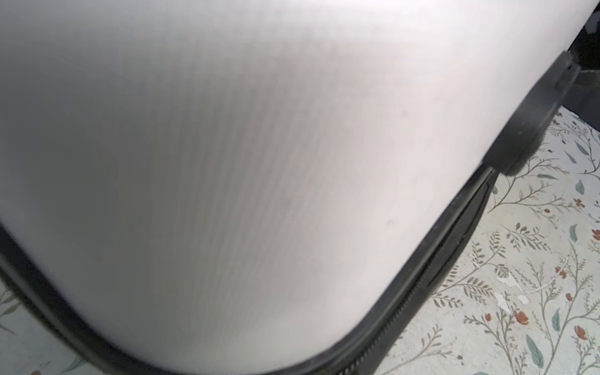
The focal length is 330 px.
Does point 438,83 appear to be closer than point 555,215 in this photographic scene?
Yes

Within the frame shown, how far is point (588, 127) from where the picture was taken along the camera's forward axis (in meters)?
0.49

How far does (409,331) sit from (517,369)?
86 millimetres

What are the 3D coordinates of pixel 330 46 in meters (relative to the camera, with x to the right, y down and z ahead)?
(0.005, -0.017, 0.047)

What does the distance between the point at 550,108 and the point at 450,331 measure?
7.03 inches

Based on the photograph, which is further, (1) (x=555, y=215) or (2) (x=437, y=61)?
(1) (x=555, y=215)

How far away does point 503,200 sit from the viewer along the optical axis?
32.7cm

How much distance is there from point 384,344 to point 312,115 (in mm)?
81

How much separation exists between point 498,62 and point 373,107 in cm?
2.7

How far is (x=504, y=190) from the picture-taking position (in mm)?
339

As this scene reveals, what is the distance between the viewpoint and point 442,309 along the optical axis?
0.23 m

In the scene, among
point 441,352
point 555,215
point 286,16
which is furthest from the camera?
point 555,215

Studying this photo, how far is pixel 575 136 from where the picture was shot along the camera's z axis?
1.496 feet

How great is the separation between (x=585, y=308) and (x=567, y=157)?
0.807 feet

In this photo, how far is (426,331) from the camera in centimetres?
21.7

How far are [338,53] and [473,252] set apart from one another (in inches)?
11.02

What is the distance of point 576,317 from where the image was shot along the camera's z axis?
0.795ft

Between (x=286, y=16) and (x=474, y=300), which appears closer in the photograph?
(x=286, y=16)

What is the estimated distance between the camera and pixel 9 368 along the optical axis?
0.18 meters

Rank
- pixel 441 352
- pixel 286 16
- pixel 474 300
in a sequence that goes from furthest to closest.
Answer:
1. pixel 474 300
2. pixel 441 352
3. pixel 286 16

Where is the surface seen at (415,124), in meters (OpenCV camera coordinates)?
(0.019, -0.009, 0.053)

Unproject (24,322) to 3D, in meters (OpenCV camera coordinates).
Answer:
(-0.143, 0.068, 0.194)

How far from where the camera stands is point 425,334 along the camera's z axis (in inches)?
8.50
